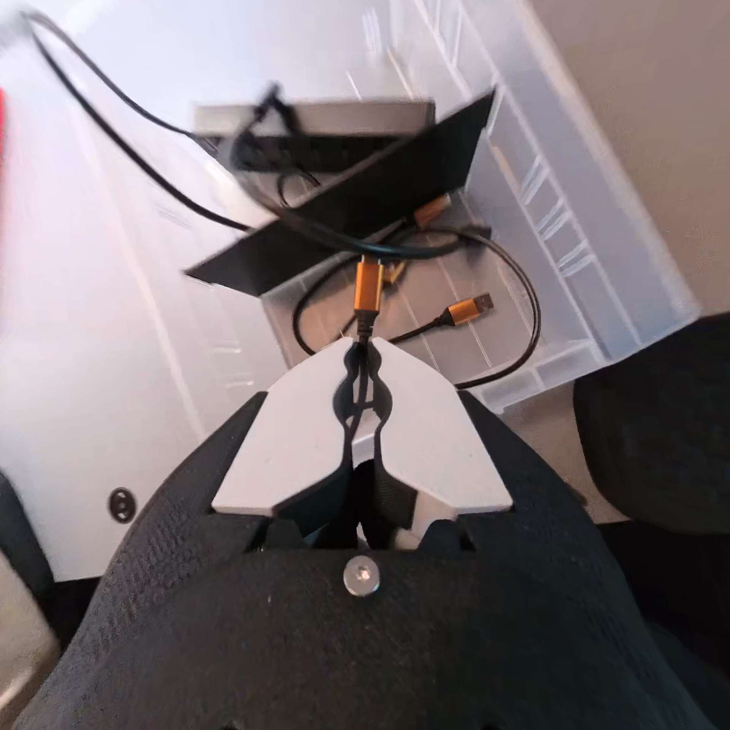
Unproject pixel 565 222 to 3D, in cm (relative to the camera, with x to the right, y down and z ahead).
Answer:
(9.7, -6.9, 14.8)

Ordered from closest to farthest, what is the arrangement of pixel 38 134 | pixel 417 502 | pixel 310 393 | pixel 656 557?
pixel 417 502, pixel 310 393, pixel 656 557, pixel 38 134

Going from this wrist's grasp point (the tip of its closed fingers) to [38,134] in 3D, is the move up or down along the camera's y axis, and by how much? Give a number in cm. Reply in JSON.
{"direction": "up", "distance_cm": 23.4}

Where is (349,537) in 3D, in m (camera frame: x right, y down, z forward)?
(-0.010, 0.117, 0.208)

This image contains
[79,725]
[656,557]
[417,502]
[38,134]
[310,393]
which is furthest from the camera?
[38,134]

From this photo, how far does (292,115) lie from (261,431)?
218 millimetres

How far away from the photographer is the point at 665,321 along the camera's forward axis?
0.398ft

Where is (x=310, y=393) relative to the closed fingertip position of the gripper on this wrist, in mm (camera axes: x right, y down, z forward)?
(-16, 18, -49)

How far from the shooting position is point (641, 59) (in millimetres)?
206

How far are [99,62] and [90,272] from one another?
0.194m

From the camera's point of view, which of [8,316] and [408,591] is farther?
[8,316]

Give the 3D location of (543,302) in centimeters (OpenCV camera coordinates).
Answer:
(11.3, -4.0, 19.3)

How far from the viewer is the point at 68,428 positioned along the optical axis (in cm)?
31.2

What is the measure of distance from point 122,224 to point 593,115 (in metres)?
0.308

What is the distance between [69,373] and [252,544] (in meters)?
0.381

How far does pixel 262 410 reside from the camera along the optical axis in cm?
8.8

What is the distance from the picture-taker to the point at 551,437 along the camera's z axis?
0.699ft

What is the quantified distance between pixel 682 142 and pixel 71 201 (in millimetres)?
524

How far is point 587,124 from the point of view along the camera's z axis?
0.119 meters

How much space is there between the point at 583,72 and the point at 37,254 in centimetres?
51.7

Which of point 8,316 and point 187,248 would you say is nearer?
point 187,248

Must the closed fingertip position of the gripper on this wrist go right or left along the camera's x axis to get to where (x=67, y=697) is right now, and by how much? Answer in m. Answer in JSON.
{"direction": "left", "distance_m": 0.039}

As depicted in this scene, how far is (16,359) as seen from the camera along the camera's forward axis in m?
0.328

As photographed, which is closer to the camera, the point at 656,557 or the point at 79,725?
the point at 79,725

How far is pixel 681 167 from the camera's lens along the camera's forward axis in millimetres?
201

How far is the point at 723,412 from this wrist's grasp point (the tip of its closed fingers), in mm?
215

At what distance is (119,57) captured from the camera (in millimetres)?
187
